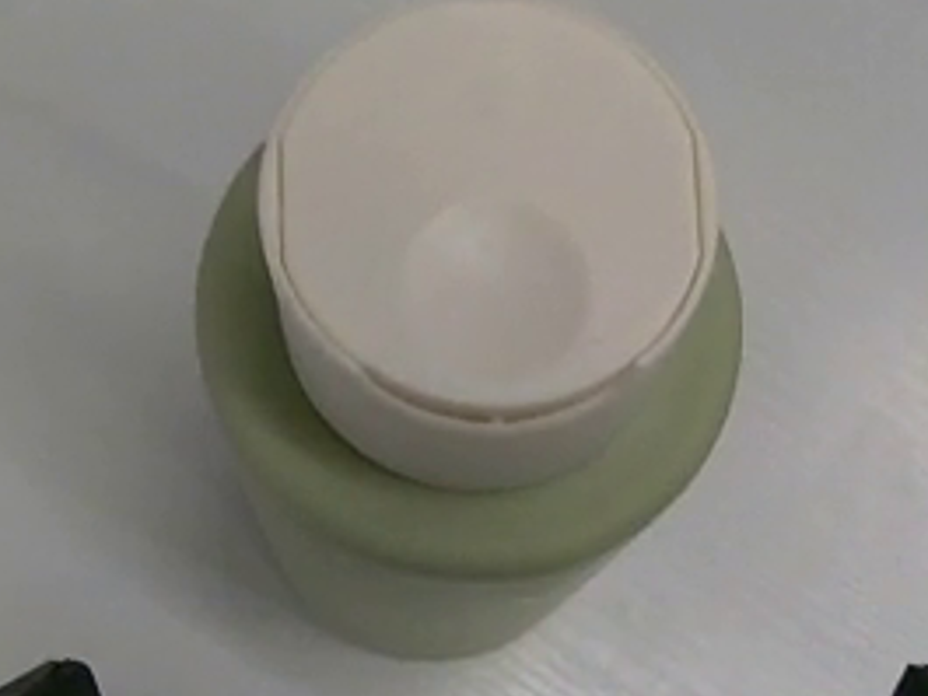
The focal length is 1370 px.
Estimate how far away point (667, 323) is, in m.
0.14
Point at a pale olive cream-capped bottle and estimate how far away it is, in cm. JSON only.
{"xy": [467, 309], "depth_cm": 13.7}
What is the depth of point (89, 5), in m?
0.30
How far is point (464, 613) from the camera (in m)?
0.20
